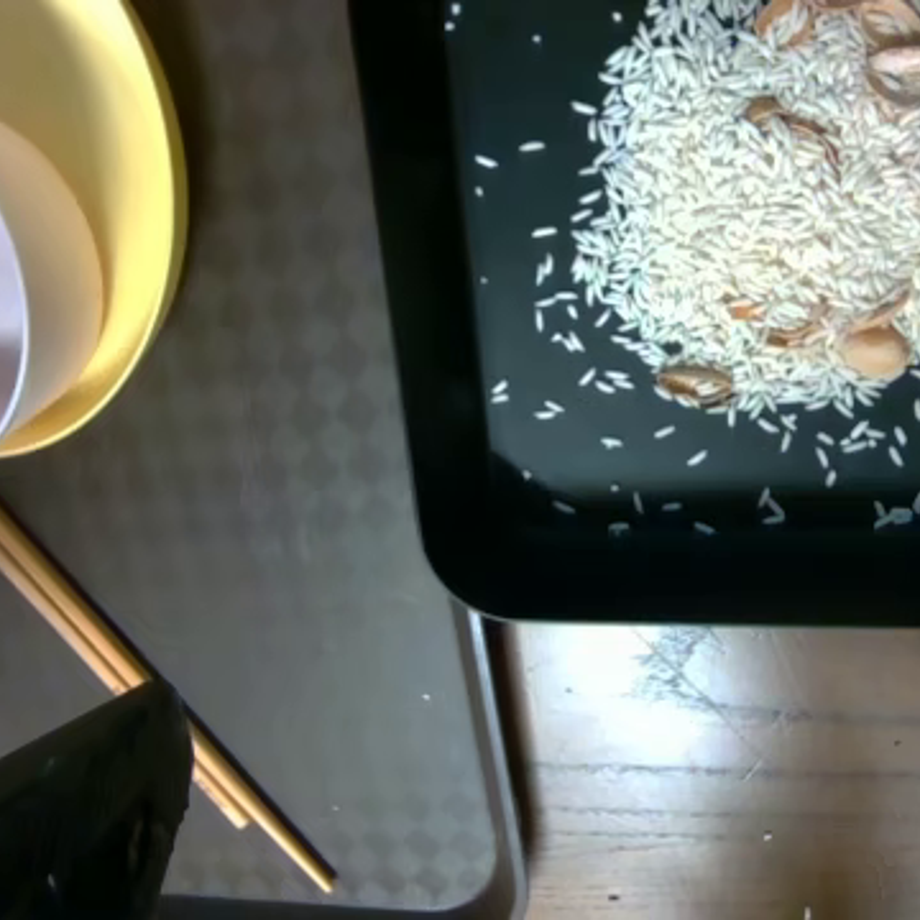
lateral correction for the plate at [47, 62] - left
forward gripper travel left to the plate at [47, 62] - 19.9 centimetres
